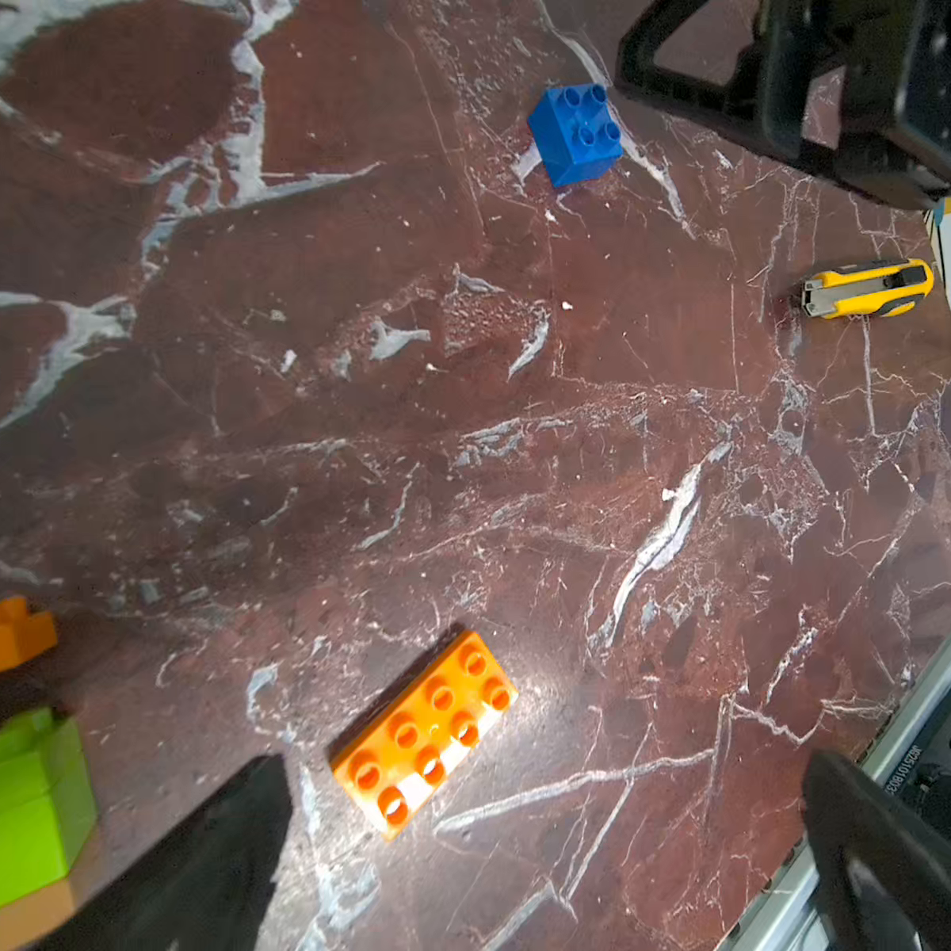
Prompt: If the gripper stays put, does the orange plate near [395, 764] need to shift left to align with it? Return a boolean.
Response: False

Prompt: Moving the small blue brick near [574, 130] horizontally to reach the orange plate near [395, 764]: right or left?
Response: Left

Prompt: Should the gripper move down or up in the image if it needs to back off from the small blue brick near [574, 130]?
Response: Down

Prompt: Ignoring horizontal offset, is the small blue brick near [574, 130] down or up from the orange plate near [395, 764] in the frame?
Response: Up

